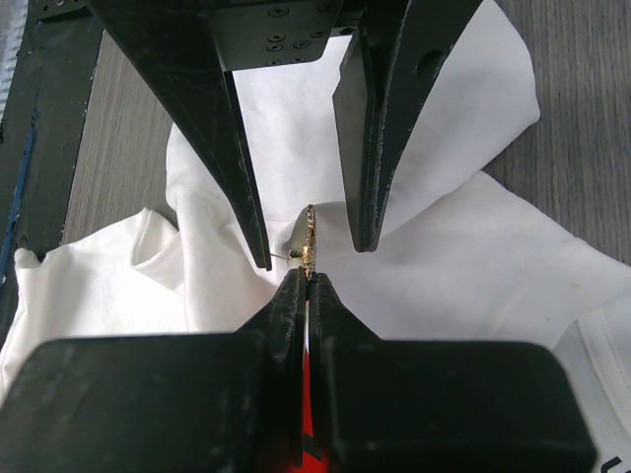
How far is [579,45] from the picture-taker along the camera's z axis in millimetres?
187

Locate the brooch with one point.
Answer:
(310, 235)

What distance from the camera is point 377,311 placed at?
19.7 cm

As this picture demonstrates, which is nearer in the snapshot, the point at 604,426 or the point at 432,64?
the point at 432,64

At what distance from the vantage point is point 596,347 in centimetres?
16.0

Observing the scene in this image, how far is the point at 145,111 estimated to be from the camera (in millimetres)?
287

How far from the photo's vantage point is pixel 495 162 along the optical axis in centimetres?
19.1

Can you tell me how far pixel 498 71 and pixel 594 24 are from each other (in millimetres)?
47

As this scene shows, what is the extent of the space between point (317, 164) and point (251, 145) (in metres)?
0.048

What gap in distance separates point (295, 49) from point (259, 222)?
0.057m

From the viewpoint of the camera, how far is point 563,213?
0.176 metres

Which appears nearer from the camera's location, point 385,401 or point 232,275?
point 385,401

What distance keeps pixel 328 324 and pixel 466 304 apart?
11.3cm

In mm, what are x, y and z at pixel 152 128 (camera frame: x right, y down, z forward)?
(-120, -79, 281)

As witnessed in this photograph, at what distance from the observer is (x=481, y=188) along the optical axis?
189mm

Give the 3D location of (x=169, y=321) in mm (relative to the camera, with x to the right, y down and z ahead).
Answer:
(-93, 54, 243)

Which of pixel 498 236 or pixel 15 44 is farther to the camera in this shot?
pixel 15 44

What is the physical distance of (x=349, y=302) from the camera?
7.98 inches
